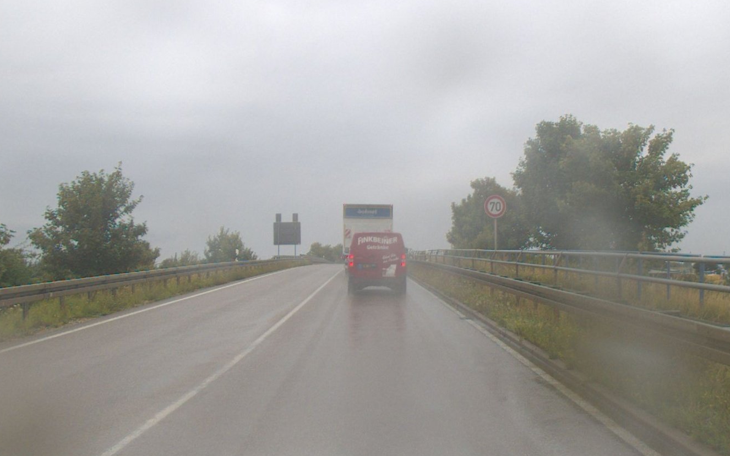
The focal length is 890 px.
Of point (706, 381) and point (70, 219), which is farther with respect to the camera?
point (70, 219)

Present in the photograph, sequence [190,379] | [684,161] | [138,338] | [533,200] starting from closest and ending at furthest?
[190,379] → [138,338] → [684,161] → [533,200]

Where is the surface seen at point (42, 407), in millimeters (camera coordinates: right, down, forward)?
(-3017, 1609, 8462)

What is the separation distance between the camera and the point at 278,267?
2433 inches

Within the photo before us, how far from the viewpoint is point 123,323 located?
57.5 feet

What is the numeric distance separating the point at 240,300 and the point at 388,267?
4799 millimetres

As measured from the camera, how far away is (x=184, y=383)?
9977 mm

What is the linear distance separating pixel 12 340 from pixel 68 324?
2835 millimetres

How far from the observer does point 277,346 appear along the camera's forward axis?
13.3 m

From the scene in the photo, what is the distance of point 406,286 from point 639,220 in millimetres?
9701

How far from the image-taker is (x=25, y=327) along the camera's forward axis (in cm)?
1662

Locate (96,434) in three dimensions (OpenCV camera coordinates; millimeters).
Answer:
(-2170, 1599, 7290)

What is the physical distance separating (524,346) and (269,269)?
3910 cm

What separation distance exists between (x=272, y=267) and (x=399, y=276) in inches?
1120

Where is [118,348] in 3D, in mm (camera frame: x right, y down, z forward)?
(-3656, 1711, 13392)

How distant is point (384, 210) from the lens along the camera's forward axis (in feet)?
148

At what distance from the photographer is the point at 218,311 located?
66.6 feet

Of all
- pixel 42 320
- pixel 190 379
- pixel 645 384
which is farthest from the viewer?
pixel 42 320

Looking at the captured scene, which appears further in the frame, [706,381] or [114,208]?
[114,208]

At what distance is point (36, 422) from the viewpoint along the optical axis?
7.80m

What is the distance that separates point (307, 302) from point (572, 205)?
46.4ft

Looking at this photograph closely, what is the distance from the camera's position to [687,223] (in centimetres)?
3162

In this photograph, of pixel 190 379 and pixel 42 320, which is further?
pixel 42 320
